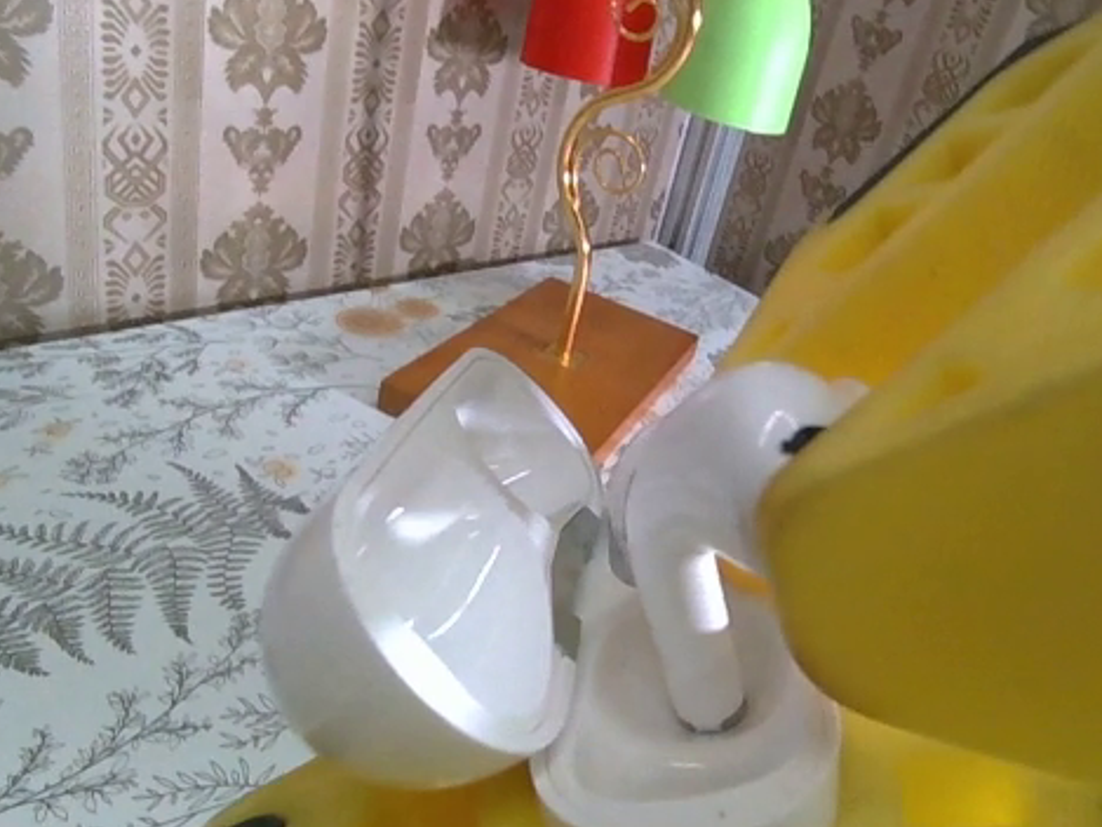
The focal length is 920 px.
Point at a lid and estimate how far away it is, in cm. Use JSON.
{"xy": [419, 619], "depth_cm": 5.6}
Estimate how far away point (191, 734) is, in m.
0.30
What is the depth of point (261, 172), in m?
0.54
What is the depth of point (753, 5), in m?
0.52
